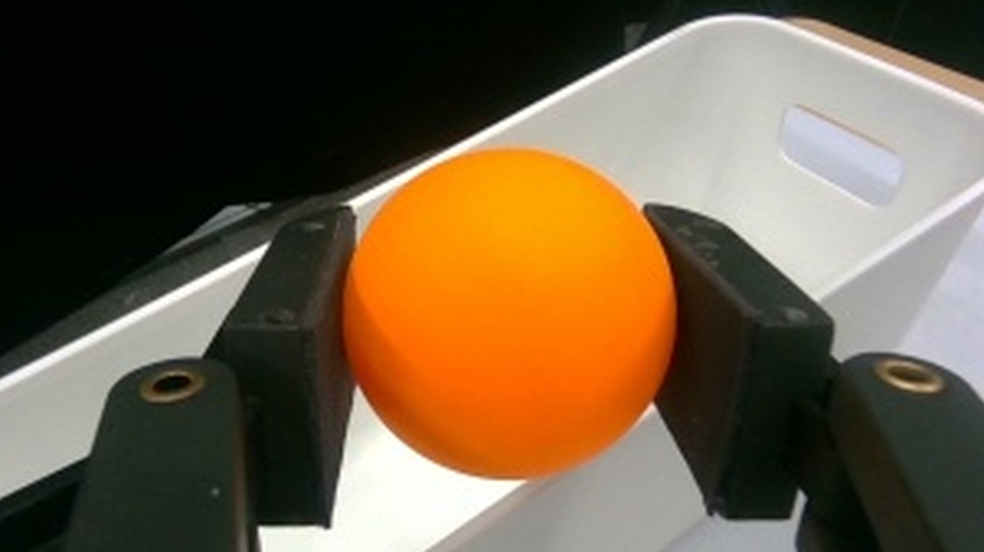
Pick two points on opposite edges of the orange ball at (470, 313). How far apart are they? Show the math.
Actual size ≈ 4.0 cm
Opposite edges: (344, 313), (675, 313)
Size in the image = 675 - 344 = 331 px
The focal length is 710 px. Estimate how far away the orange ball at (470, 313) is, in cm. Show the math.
Depth = focal length * actual size / size in the image = 710 * 4.0 / 331 = 8.6 cm
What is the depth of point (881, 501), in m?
0.062
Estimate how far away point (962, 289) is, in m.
0.253
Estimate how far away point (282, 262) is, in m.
0.091
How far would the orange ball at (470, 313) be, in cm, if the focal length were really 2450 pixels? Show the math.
Depth = focal length * actual size / size in the image = 2450 * 4.0 / 331 = 29.6 cm
